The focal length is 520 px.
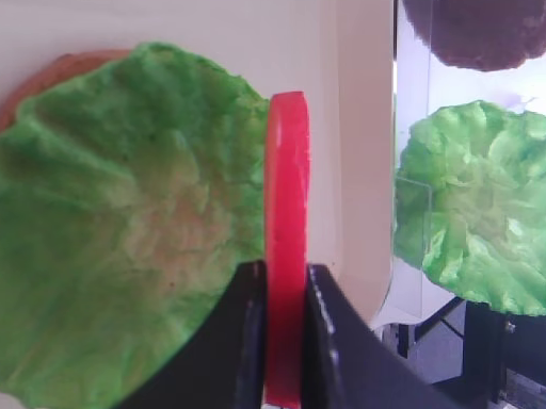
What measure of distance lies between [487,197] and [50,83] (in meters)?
0.215

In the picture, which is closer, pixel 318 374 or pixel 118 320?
pixel 318 374

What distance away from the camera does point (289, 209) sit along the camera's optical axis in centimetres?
10.2

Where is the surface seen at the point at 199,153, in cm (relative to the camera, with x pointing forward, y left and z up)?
(17.1, 2.4, 1.7)

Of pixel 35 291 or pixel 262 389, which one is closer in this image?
pixel 262 389

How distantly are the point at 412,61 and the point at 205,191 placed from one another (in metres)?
0.136

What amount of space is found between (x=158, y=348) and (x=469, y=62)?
0.162 meters

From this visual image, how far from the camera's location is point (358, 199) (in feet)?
0.836

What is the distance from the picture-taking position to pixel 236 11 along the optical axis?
18.6cm

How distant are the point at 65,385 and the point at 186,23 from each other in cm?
11.9

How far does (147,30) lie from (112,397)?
0.118m

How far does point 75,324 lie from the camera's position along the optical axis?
158mm

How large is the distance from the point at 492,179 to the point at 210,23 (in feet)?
0.536

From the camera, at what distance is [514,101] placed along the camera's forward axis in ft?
1.190

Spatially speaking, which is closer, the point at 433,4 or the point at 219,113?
the point at 219,113

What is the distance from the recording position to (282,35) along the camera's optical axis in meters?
0.203

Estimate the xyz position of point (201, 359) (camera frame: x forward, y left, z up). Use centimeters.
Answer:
(8.0, 1.1, -2.3)

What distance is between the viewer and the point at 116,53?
0.152 m

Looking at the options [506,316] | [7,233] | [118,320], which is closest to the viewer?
[7,233]

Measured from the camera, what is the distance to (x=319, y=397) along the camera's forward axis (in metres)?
0.081

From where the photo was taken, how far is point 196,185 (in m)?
0.173

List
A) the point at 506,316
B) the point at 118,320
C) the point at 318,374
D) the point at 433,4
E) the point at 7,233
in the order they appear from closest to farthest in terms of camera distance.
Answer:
the point at 318,374 < the point at 7,233 < the point at 118,320 < the point at 433,4 < the point at 506,316

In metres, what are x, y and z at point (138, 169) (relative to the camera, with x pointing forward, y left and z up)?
(0.158, 0.041, 0.011)
